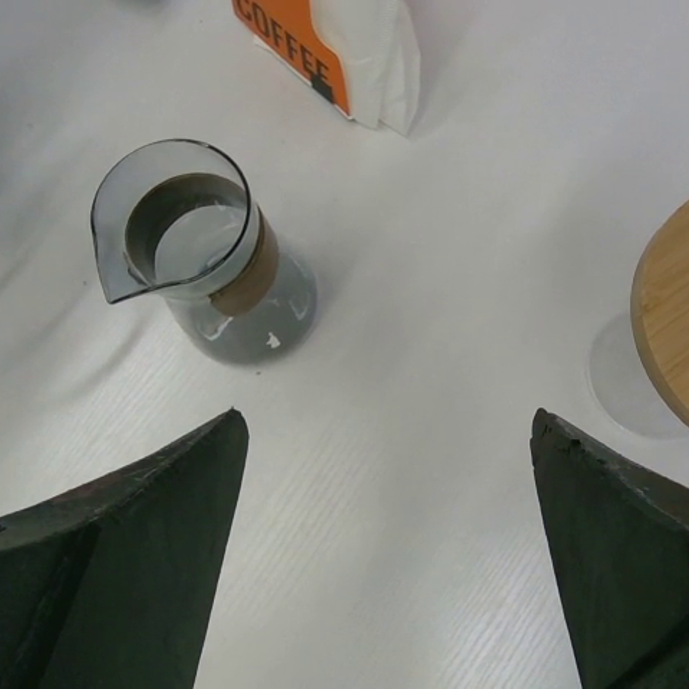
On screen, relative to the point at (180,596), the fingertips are higher.
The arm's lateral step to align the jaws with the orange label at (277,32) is 8.2 cm to the left.
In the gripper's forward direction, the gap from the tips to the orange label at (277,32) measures 33.7 cm.
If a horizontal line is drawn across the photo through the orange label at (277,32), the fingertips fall below it.
